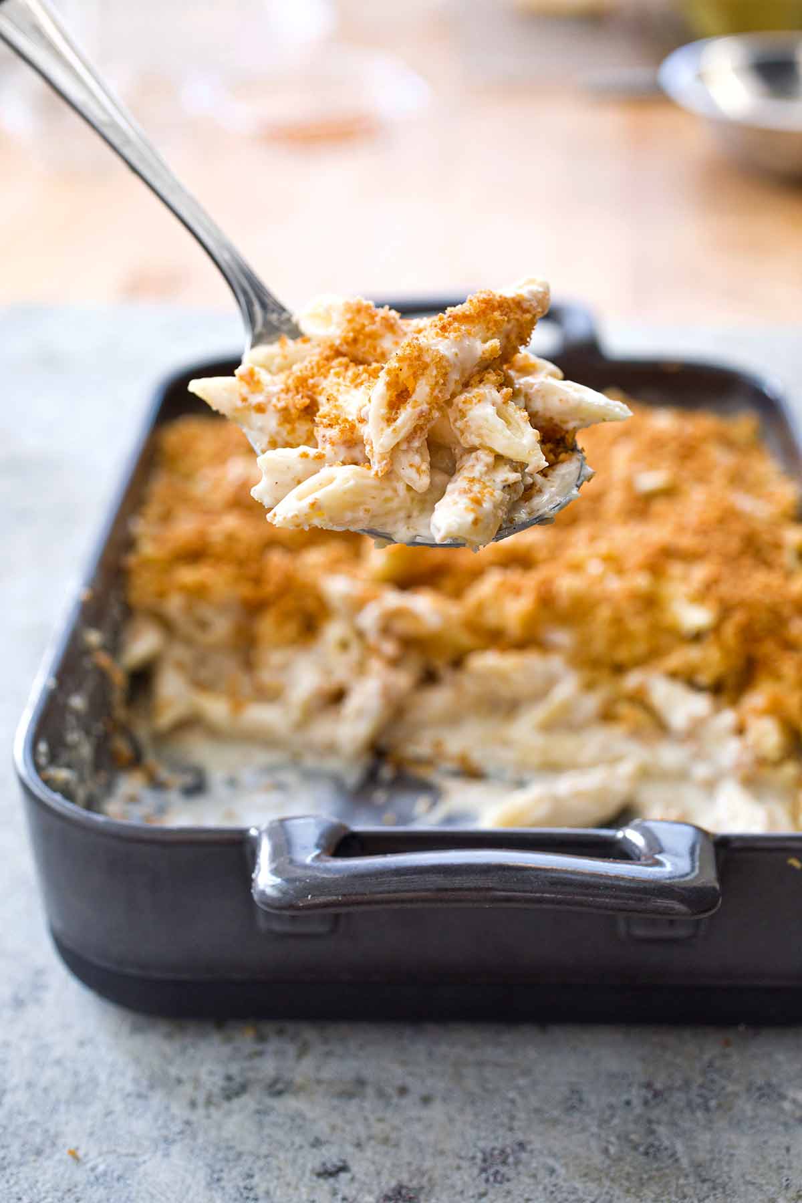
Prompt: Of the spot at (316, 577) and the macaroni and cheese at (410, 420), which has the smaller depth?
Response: The macaroni and cheese at (410, 420)

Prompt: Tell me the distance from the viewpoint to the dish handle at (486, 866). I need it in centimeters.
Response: Approx. 48.7 cm

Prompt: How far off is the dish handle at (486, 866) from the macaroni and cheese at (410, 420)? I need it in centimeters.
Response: Approx. 11.2 cm

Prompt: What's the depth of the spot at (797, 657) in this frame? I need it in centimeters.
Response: Approx. 62.4 cm

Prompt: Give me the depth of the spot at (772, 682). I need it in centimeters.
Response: Approx. 62.2 cm

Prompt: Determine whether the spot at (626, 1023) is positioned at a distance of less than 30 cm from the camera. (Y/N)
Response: N

